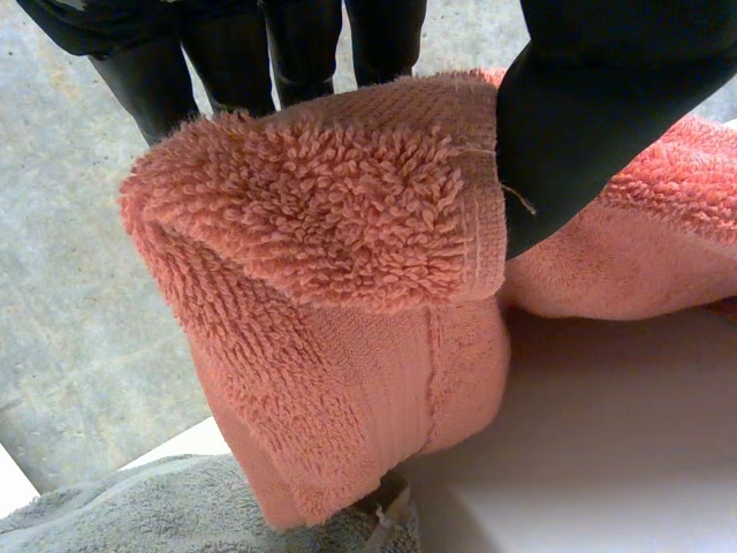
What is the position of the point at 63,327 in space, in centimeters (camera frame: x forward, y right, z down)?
(54.3, -37.0, 5.7)

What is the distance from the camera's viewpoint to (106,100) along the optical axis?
0.532 meters

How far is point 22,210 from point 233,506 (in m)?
0.496

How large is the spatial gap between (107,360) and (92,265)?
119 mm

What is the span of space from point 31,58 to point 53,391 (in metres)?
0.389

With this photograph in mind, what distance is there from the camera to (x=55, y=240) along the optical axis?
1.745 feet

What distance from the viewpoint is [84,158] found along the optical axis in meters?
0.531

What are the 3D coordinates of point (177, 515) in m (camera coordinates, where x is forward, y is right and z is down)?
(0.202, -0.087, 0.106)

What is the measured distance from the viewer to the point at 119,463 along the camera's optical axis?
0.575 metres

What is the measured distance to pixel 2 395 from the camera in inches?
20.95

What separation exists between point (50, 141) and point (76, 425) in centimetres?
34.5

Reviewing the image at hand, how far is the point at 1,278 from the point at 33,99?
209mm

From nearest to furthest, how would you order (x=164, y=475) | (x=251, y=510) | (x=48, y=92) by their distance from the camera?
(x=251, y=510), (x=164, y=475), (x=48, y=92)

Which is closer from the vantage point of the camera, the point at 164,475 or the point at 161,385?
the point at 164,475

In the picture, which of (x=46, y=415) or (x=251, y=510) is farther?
(x=46, y=415)

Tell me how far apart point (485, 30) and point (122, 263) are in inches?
23.44

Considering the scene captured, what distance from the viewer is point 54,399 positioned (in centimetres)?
54.8

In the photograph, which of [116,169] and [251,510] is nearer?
[251,510]

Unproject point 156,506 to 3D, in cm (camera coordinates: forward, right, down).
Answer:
(20.7, -9.9, 10.5)

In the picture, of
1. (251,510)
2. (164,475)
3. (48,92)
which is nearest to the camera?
(251,510)

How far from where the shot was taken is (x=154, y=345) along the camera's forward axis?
22.57 inches

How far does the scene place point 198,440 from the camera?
541mm

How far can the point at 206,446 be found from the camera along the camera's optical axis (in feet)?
1.688
